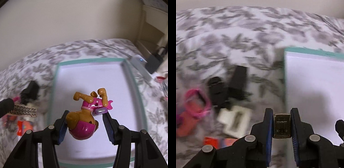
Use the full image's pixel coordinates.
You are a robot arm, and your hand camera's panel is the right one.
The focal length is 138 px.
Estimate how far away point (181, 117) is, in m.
0.187
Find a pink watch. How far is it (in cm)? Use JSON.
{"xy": [196, 103], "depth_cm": 22.6}
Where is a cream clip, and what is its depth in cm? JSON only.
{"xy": [234, 120], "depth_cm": 20.7}
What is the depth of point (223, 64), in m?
0.282
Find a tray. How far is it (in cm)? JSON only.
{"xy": [325, 55], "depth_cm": 31.7}
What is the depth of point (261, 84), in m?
0.273
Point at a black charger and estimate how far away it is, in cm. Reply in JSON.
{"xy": [239, 81], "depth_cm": 22.7}
